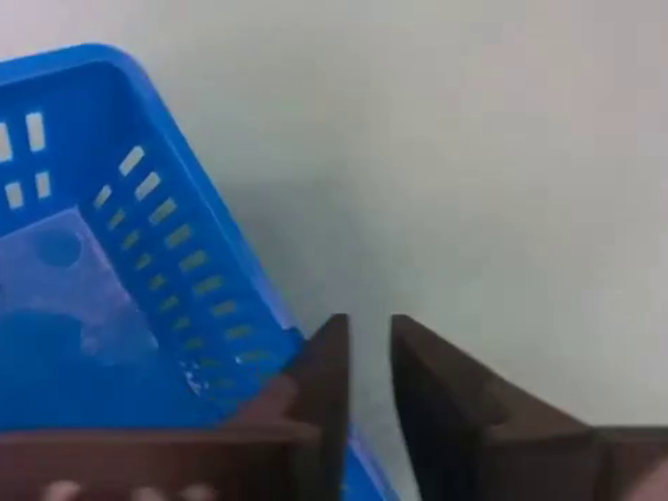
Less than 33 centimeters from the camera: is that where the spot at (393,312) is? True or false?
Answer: True.
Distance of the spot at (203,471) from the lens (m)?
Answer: About 0.035 meters.
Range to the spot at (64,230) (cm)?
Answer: About 12.2 centimeters.
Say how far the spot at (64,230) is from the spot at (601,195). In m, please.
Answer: About 0.156 meters.
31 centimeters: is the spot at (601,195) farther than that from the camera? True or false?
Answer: False.
